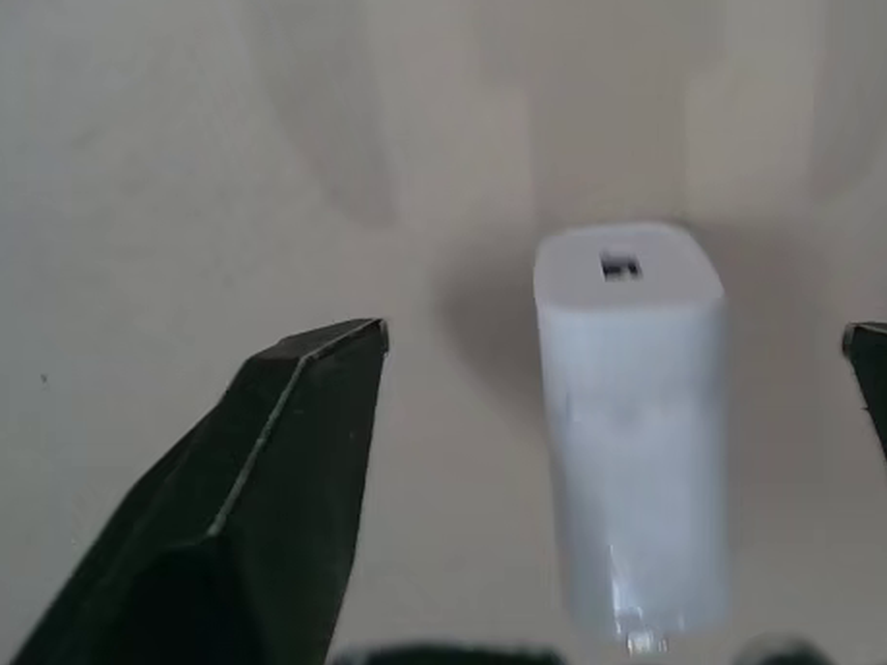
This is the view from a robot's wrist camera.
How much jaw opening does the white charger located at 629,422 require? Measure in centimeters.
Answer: I'd put it at 2.2 cm.
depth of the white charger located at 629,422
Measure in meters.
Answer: 0.094 m.
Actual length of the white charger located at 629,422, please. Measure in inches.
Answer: close to 2.3 in
